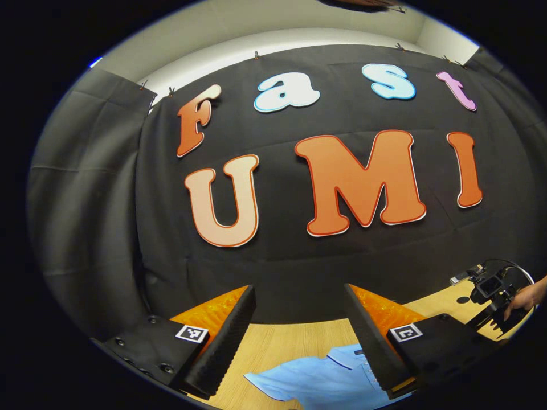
The spot at x=277, y=132 or the spot at x=371, y=192, farther from camera?
Answer: The spot at x=277, y=132.
How far into the scene is the spot at x=243, y=89, counting from the camera?
Answer: 0.614 metres.
Looking at this photo, what's the depth of the spot at x=375, y=205?
Answer: 0.464 metres.
Camera-wise, the spot at x=249, y=194 or the spot at x=214, y=318, which is closer?
Answer: The spot at x=214, y=318.
Estimate the real-world distance between the spot at x=249, y=194 and the spot at x=277, y=132.
Answer: 0.246 metres.
How far does the camera sit from the spot at x=400, y=124?
Answer: 0.434 metres.
Distance from the spot at x=243, y=89 to the spot at x=400, y=124?
Answer: 0.625 metres.
